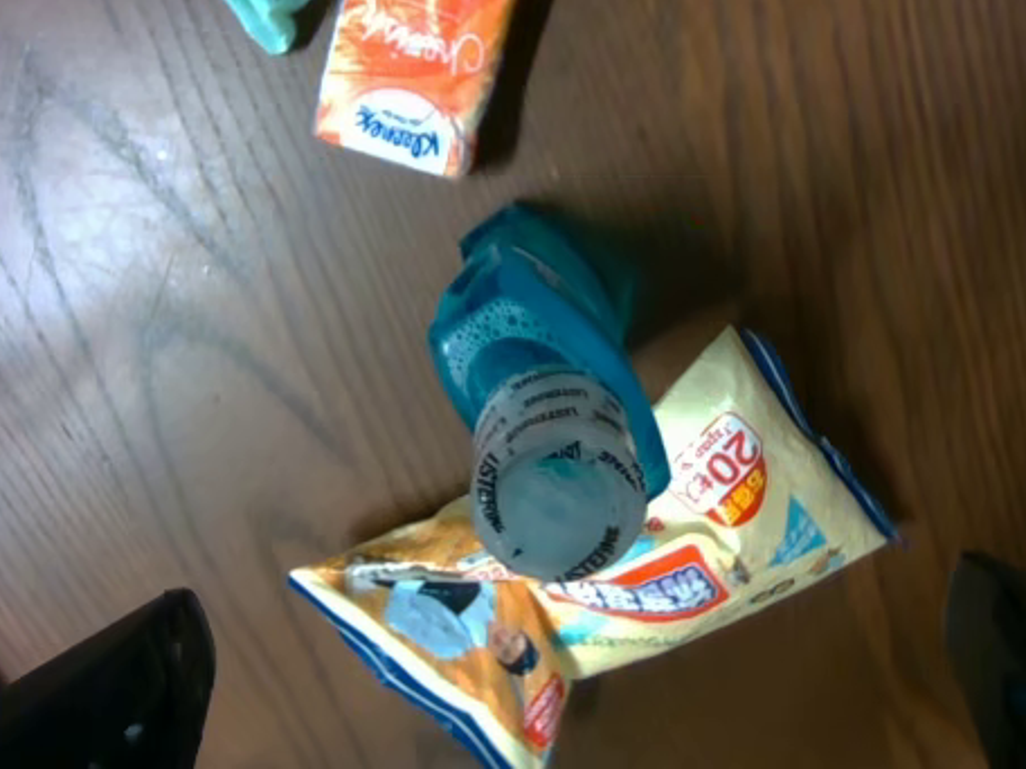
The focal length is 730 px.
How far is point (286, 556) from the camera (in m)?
0.327
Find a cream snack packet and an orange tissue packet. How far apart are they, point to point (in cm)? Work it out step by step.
Cream snack packet: pixel (478, 637), depth ~ 30.5 cm
Orange tissue packet: pixel (421, 23), depth ~ 23.4 cm
Gap in the image plane ~ 22.5 cm
Depth gap = 30.5 - 23.4 = 7.1 cm
Total distance = sqrt(gap in the image plane**2 + depth gap**2) = sqrt(22.5**2 + 7.1**2) = 23.6 cm
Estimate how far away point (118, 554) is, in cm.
32.3
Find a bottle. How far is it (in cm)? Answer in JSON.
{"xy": [532, 315], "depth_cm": 16.3}
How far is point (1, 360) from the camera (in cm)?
29.4
